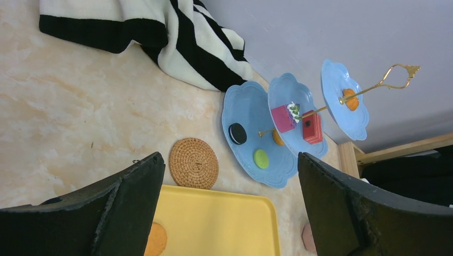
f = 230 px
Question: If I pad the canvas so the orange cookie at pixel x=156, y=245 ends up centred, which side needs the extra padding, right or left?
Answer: left

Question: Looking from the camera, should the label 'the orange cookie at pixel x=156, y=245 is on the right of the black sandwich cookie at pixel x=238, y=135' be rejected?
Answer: yes

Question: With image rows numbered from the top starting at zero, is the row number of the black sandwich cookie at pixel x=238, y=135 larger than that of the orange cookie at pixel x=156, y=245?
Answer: no

